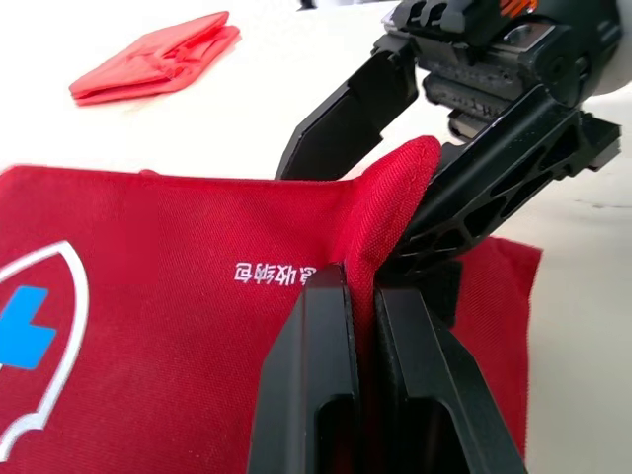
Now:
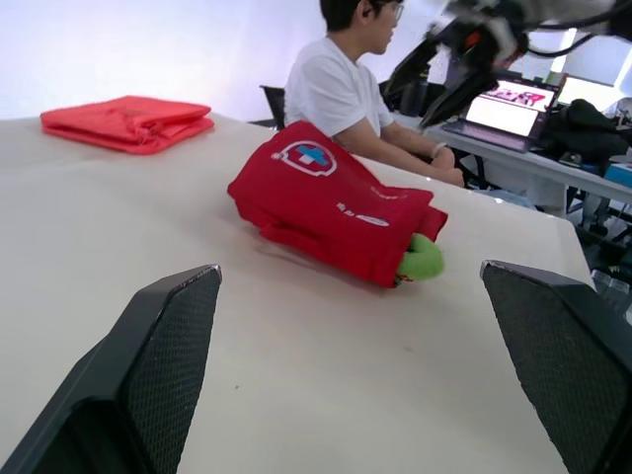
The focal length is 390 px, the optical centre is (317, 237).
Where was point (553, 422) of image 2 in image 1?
on the gripper
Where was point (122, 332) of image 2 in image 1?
on the gripper
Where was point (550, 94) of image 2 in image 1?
out of view
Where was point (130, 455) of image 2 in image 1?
on the gripper
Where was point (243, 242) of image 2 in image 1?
hidden
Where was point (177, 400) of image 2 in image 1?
on the gripper
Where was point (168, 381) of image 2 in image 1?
on the gripper
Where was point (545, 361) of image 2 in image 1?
on the gripper
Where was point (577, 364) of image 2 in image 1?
on the gripper
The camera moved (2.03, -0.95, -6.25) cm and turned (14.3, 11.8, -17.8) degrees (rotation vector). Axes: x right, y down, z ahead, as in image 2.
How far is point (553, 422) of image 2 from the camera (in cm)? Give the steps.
Match in image 1: it moves with the camera, so can't triangulate
Depth by eye ~ 7.3 cm
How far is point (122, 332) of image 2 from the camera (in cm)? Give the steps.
Match in image 1: it moves with the camera, so can't triangulate
Depth by eye ~ 6.5 cm
